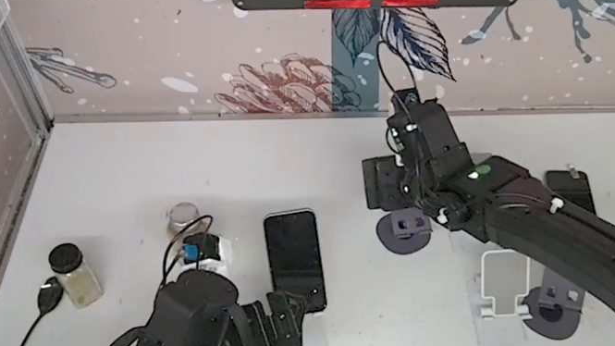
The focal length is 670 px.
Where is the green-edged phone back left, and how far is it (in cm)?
(294, 249), 89.9 cm
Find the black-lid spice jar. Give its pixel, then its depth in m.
(80, 285), 0.943 m
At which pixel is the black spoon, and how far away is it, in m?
(50, 292), 0.994 m
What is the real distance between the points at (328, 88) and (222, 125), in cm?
21.5
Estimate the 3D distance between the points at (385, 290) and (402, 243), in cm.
7.7
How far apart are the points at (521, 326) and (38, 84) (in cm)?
92.6
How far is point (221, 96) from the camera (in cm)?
125.7
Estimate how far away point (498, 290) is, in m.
0.924
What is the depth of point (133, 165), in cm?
118.1
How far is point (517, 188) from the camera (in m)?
0.654
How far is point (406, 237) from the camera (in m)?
1.014
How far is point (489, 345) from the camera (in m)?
0.939
